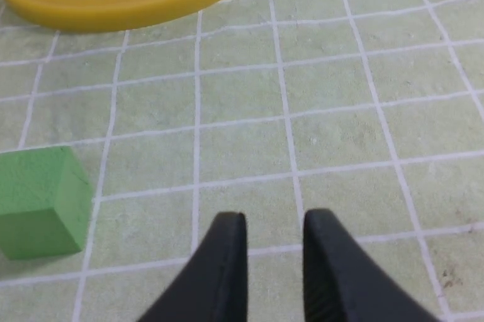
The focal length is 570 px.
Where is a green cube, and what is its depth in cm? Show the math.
Location: (36, 200)
Opposite edges: (28, 150), (39, 258)
Size in the image = sqrt((39 - 28)^2 + (258 - 150)^2) = 109 px
Real size ≈ 4.9 cm
Distance from the camera = focal length * real size / size in the image = 570 * 4.9 / 109 = 25.6 cm
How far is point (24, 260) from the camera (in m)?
0.260
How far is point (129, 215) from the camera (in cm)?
27.1
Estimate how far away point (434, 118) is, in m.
0.290
